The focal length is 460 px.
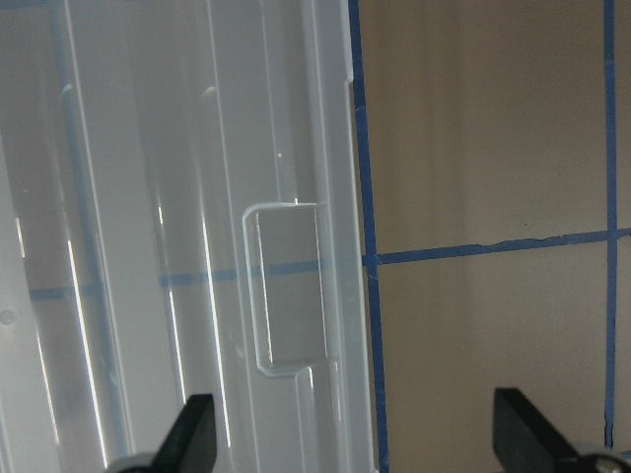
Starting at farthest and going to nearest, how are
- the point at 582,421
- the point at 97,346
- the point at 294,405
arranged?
the point at 582,421
the point at 294,405
the point at 97,346

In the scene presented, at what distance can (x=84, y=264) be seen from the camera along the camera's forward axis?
396mm

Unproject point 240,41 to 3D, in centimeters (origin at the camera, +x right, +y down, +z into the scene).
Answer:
(-6.5, -16.3, 38.3)

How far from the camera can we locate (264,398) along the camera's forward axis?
0.43 meters

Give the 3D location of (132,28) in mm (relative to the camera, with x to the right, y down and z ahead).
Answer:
(-151, -170, 373)

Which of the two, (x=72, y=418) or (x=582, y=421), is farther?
(x=582, y=421)

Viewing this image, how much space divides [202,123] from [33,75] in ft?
0.46

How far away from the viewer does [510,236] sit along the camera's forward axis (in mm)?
433

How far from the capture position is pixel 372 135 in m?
0.41

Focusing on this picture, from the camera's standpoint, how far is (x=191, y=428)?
0.12m

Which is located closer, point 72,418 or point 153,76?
point 153,76

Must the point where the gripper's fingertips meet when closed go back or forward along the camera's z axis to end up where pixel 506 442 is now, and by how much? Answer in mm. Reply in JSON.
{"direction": "back", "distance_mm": 25}

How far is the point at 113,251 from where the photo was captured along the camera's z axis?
0.40m

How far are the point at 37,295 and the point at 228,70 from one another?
25.4 cm

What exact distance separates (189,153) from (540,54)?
0.32m

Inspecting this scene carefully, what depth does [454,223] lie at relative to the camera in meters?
0.43

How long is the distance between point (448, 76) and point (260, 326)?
281 mm

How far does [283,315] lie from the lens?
422 mm

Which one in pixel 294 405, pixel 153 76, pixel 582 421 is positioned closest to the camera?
pixel 153 76

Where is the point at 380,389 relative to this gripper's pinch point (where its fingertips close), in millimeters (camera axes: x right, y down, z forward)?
(48, 90, 282)

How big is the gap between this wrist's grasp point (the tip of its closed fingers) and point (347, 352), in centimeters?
8.0

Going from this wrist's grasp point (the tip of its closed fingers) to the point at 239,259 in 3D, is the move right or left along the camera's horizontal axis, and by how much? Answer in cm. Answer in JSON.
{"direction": "left", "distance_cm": 8.2}

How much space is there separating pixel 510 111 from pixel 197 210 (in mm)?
294

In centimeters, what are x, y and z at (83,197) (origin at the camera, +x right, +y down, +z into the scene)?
(-19.8, -3.3, 38.8)

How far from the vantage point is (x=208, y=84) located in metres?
0.39

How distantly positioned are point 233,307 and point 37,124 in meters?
0.22

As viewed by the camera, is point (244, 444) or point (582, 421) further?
point (582, 421)
